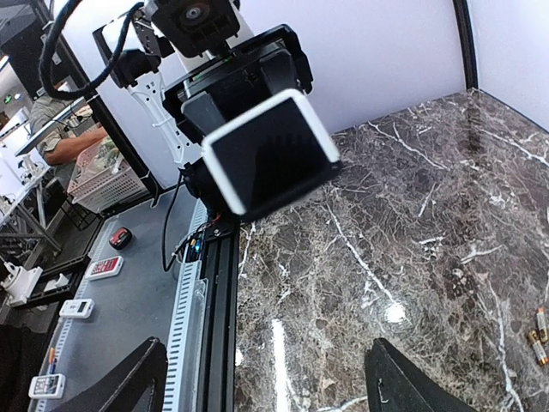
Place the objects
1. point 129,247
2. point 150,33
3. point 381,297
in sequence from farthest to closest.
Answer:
1. point 129,247
2. point 381,297
3. point 150,33

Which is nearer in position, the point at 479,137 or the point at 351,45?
the point at 479,137

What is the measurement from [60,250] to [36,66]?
298.1 centimetres

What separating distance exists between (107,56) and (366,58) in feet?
1.947

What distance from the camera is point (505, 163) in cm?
41.7

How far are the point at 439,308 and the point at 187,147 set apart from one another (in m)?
0.484

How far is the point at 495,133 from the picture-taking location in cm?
48.3

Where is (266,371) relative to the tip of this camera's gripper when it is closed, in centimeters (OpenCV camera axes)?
(0.0, 16.4, 25.4)

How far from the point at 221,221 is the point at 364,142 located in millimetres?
369

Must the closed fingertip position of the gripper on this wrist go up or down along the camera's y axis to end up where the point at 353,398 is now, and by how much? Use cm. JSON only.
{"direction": "down", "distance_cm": 16.7}

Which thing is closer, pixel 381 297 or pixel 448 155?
pixel 381 297

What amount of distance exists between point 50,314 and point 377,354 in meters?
0.904

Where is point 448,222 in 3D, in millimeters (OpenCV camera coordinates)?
(282, 24, 396)

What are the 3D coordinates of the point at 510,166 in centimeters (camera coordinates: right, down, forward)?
(44.8, -7.3, 40.7)

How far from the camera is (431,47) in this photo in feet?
2.070

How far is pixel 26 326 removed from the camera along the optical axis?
2.296 feet

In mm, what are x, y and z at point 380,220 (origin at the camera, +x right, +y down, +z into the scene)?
(188, 22, 461)

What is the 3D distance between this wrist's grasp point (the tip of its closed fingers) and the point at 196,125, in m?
0.133

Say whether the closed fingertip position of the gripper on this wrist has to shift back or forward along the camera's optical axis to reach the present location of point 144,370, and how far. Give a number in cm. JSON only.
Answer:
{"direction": "back", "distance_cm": 1.9}

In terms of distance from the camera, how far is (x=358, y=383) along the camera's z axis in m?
0.290

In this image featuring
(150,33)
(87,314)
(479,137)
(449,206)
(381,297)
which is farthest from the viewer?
(87,314)

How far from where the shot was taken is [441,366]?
25.9cm

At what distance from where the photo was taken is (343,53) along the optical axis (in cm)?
64.7

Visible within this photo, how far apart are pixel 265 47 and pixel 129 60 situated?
384mm

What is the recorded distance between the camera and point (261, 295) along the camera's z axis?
0.449m

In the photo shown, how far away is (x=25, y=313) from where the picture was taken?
733mm

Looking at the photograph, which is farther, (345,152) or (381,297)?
(345,152)
